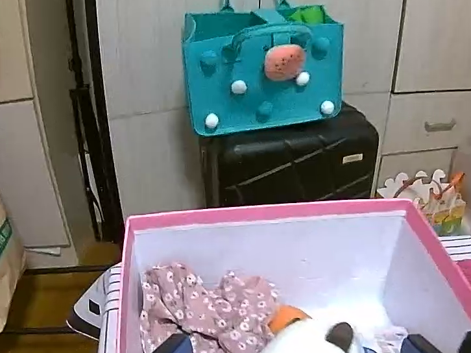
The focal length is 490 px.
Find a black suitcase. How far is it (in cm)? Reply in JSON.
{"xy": [324, 159], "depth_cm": 95.5}
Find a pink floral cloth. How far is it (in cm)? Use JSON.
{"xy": [226, 320], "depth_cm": 32.1}
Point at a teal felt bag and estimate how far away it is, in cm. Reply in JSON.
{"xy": [262, 68], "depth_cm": 83.5}
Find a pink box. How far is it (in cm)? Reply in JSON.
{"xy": [367, 261], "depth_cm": 37.4}
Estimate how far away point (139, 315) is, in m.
0.312
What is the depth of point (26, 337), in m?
1.110
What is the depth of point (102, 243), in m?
1.382
